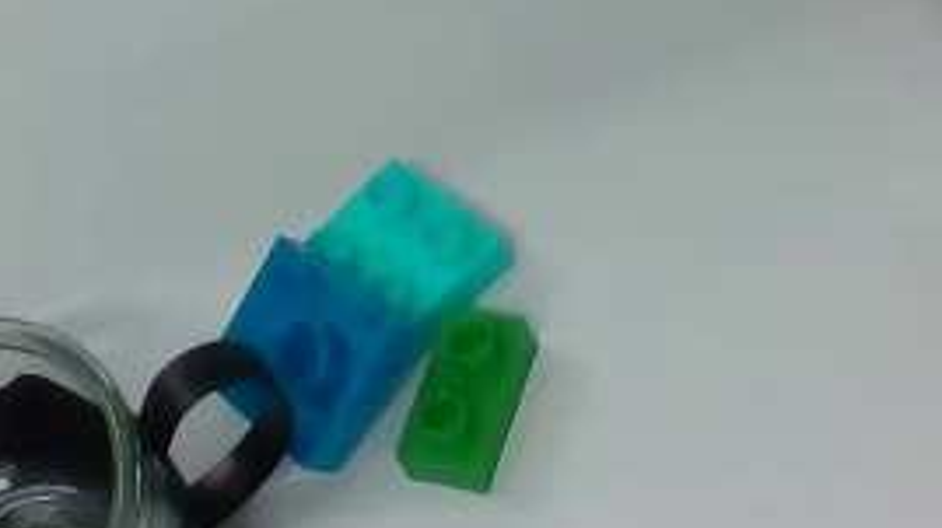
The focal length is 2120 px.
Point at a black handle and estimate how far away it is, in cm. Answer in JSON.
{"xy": [215, 368], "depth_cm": 36.2}
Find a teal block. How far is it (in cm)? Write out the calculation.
Location: (404, 239)
Edges: (348, 199), (477, 296)
Size in pixels = sqrt((477 - 348)^2 + (296 - 199)^2) = 161 px
Real size: about 3.2 cm
Depth = focal length * real size / size in pixels = 2120 * 3.2 / 161 = 42.1 cm
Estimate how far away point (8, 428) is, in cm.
38.1
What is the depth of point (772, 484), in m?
0.357
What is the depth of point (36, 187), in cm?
44.8
